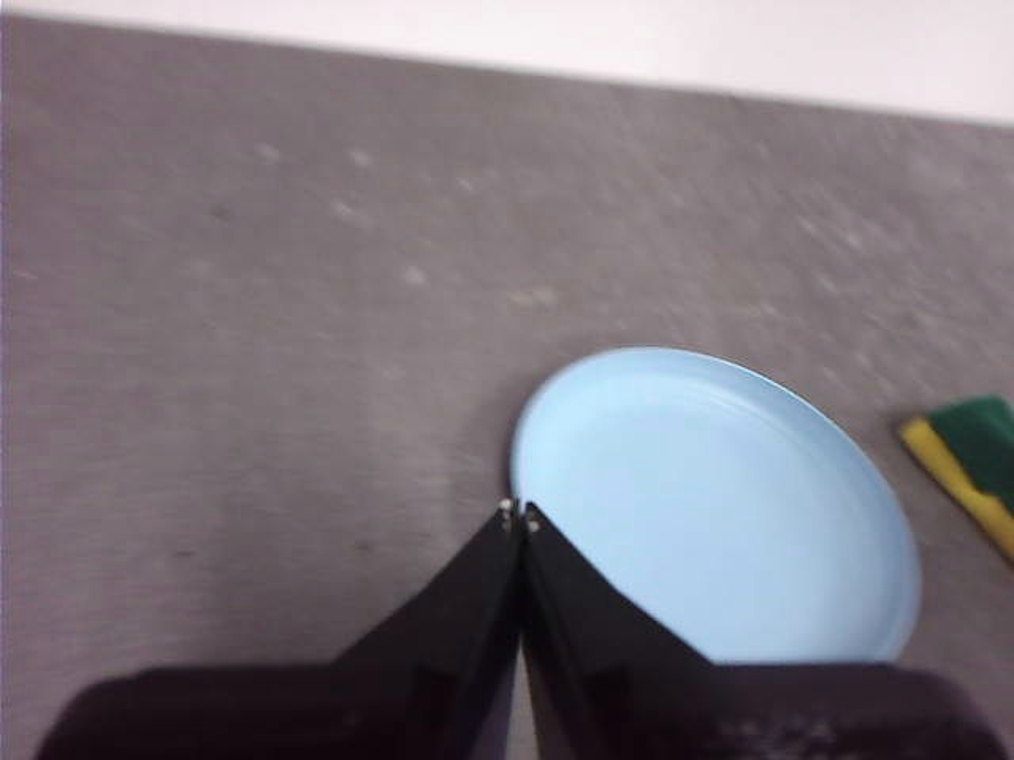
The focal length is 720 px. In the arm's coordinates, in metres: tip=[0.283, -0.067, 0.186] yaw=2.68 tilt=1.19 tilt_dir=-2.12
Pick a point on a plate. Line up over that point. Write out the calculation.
Plate: at (709, 491)
Where the gripper would land: below the image
Error right in the image: about 0.138 m
Error up in the image: about 0.159 m
Image right, in the arm's axes = (cos(yaw), sin(yaw)) = (cos(2.68), sin(2.68)) = (-0.895, 0.445)
Image up, in the arm's axes = (-sin(yaw), cos(yaw)) = (-0.445, -0.895)
Move = error right * image right + error up * image up = 0.138 * (-0.895, 0.445) + 0.159 * (-0.445, -0.895) = (-0.194, -0.081) m
Target = tip + move = (0.283, -0.067) + (-0.194, -0.081) = (0.089, -0.148) m
Length of the move = sqrt((-0.194)^2 + (-0.081)^2) = 0.210 m
Already lined up (within 0.02 m)? 0.210 >= 0.02, so no
